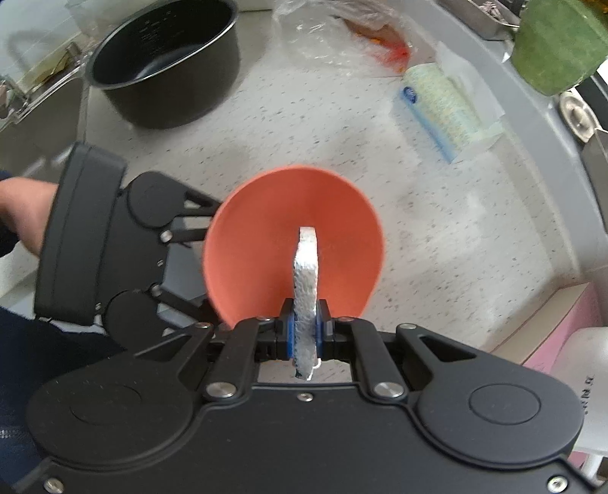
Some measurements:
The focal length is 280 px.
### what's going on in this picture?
a black gripper is over an orange bowl on a kitchen counter, with another gripper to the left and a dark pot, a plastic bag and other items around.

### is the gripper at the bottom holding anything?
yes, it's pinching a thin white piece of something with a rough surface.

### Could you estimate how far the point at <501, 350> is from the camera? Round it. Reply in plain English.
Approximately 25 centimetres.

### Give me the range from the camera to the point seen at <307, 266>. Round it. Reply in plain English.
Roughly 11 centimetres.

### If I'm looking through this camera, how far away is the point at <257, 223>? Round it. Reply in plain English.
About 24 centimetres from the camera.

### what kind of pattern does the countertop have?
it's a pale surface covered in small darker speckles.

### Is the point at <239, 77> farther from the camera than the point at <436, 265>, or is it the other way around? Reply in plain English.
Looks like the point at <239, 77>.

